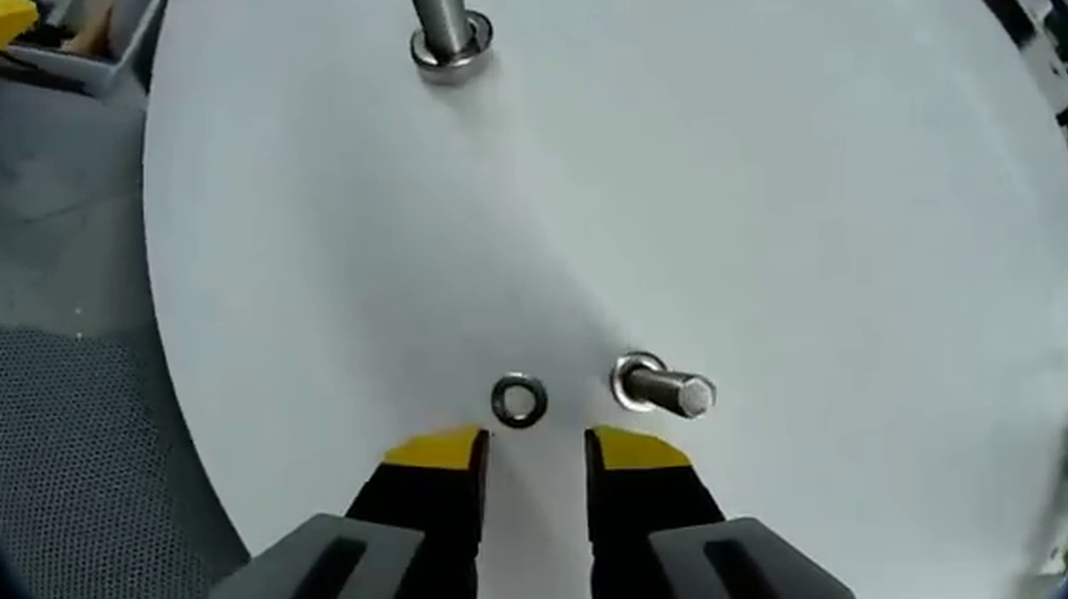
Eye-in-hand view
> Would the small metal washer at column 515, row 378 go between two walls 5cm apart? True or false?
true
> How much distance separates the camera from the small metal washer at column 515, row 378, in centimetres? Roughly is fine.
Estimated at 13cm.
